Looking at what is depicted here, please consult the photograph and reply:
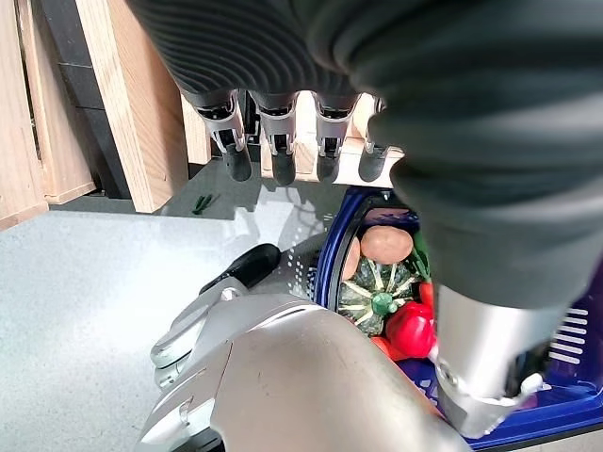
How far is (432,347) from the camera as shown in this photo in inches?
19.81

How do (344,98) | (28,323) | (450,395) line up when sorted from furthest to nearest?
(28,323) > (344,98) > (450,395)

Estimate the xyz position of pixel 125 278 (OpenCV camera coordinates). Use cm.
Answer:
(-39.4, 7.5, 64.1)

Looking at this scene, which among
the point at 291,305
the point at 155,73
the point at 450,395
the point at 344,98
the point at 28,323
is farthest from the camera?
the point at 28,323

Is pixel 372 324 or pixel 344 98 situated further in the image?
pixel 372 324

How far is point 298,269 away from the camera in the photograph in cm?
70.3

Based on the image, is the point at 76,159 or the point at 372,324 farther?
the point at 372,324

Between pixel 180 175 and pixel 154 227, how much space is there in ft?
1.271

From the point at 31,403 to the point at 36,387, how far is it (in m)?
0.036

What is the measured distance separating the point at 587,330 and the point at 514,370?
0.557 m

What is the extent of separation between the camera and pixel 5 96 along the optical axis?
17.7 centimetres

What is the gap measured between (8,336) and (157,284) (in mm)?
313

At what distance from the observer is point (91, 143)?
9.83 inches

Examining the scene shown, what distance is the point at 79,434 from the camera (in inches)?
25.06

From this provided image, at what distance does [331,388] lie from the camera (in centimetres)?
9.4

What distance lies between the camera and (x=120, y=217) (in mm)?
637

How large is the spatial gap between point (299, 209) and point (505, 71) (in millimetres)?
662

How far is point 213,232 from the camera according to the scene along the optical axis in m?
0.667

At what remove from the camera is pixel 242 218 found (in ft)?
2.221

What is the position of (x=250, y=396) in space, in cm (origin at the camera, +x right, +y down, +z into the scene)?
(-2.2, 5.7, 11.0)

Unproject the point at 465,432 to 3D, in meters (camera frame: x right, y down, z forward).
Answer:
(0.040, 0.048, 0.075)

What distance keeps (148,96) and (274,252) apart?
0.467 m

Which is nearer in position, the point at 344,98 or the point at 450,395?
the point at 450,395
